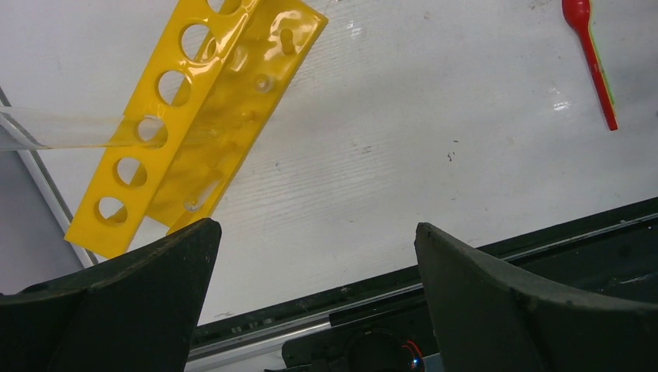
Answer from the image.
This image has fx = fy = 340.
**Question:** How far are you from the yellow holed tube rack @ (238,74)? Measure from the fingertips. Reply in plain English.
**Answer:** The gap is 18 cm.

